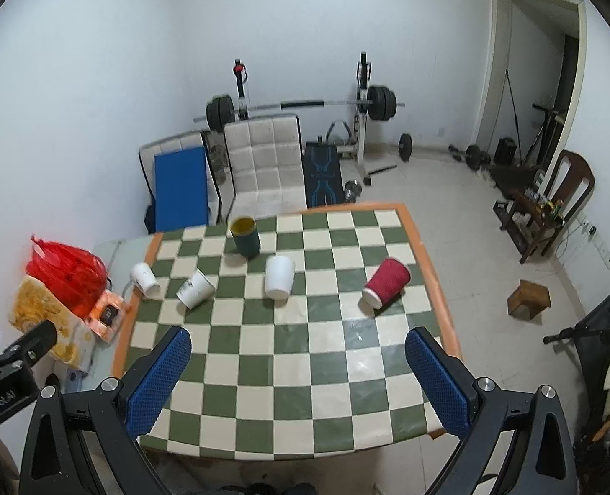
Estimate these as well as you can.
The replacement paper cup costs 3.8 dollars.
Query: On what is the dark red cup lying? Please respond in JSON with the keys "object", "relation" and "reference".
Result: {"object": "dark red cup", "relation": "on", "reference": "table with a checked covering"}
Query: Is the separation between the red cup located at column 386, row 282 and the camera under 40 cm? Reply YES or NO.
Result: NO
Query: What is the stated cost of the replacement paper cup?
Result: 3.8 dollars
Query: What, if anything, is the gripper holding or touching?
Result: Nothing.
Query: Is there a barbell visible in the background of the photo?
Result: Yes, a barbell is visible in the background.
